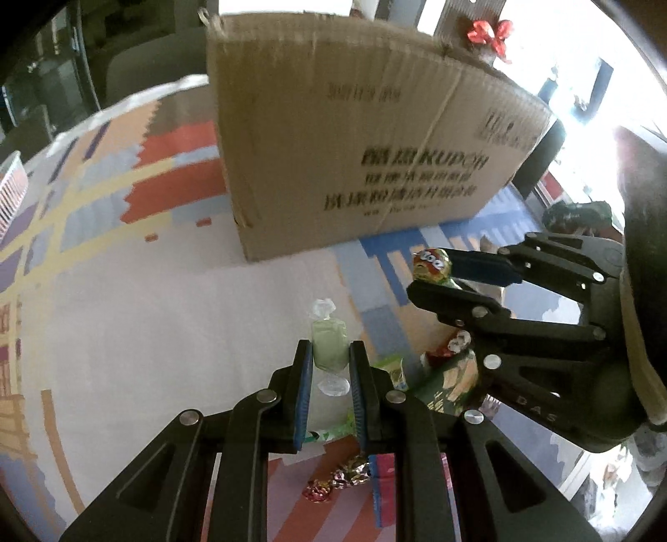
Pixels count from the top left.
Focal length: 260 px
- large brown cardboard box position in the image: x=354, y=138
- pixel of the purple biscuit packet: No purple biscuit packet in this image.
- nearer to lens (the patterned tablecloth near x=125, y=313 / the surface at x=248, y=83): The surface at x=248, y=83.
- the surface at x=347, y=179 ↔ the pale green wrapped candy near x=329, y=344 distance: 8.7 centimeters.
